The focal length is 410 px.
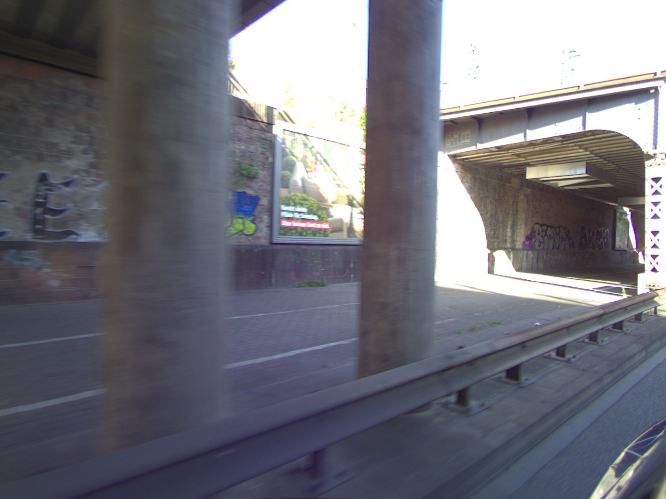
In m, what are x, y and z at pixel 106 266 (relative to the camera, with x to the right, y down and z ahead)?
(-4.18, 0.31, 7.33)

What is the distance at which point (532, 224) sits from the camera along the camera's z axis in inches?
824

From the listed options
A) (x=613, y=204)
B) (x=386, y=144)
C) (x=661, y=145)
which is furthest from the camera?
(x=613, y=204)

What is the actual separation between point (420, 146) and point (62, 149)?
653 centimetres

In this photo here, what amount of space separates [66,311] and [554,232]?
2314 cm

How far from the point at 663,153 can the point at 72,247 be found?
44.9 feet

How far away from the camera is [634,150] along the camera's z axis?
1512cm

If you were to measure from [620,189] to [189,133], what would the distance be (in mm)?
29497

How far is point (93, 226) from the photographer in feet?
23.8

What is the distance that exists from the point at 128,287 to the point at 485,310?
6807 mm

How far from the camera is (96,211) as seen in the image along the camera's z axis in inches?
286

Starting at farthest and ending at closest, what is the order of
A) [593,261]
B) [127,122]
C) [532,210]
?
1. [593,261]
2. [532,210]
3. [127,122]

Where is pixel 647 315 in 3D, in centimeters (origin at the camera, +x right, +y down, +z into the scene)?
(596, 121, 832)

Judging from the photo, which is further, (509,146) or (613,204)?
(613,204)

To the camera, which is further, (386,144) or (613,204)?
(613,204)

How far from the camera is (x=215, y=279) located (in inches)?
350

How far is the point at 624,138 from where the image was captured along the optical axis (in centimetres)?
1347

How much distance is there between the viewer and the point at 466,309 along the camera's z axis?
8.20 metres

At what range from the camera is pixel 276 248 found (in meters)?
9.99

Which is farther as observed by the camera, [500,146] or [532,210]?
[532,210]

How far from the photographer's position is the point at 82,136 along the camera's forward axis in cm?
707

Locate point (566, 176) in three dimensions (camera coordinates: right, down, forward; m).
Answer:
(9.06, -2.74, 16.81)

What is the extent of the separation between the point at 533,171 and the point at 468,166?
233 cm
